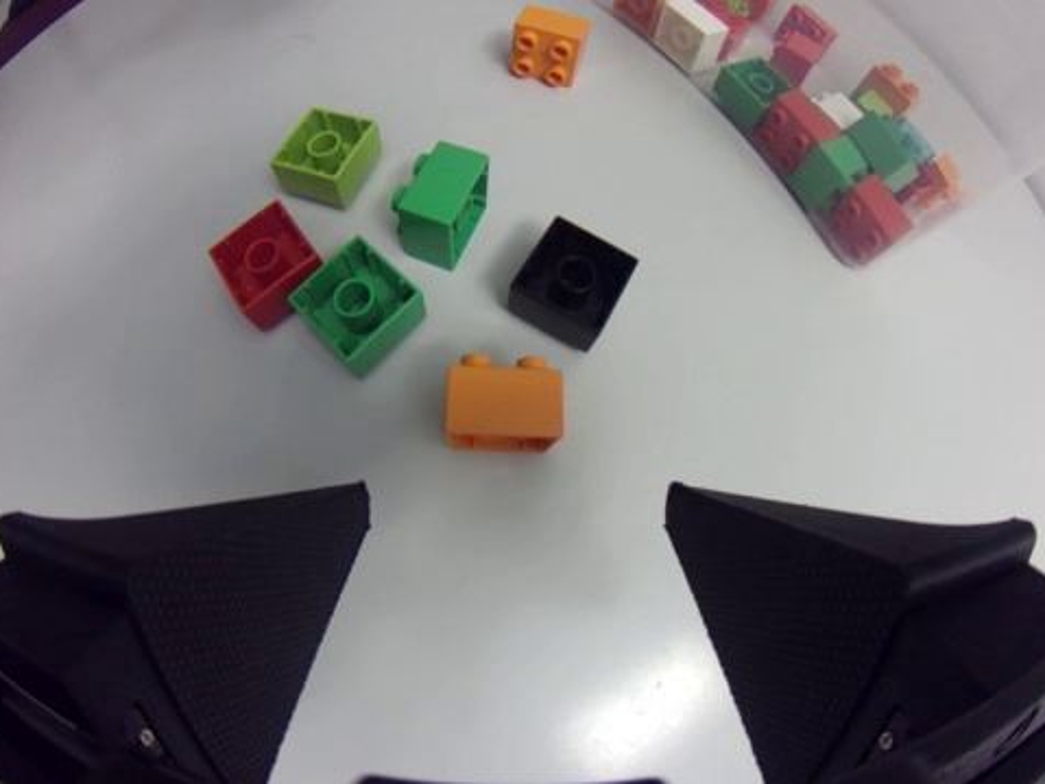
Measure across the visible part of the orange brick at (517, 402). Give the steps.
Actual size ≈ 3.1 cm
Opposite edges: (443, 402), (561, 402)
Apparent size = 561 − 443 = 118 px
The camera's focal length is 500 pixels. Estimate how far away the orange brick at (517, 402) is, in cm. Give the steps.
Depth = focal length × actual size ÷ apparent size = 500 × 3.1 ÷ 118 = 13.1 cm
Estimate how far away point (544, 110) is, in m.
0.204
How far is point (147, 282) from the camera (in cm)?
16.1
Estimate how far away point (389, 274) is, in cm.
15.1
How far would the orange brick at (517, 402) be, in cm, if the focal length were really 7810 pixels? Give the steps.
Depth = focal length × actual size ÷ apparent size = 7810 × 3.1 ÷ 118 = 205.2 cm
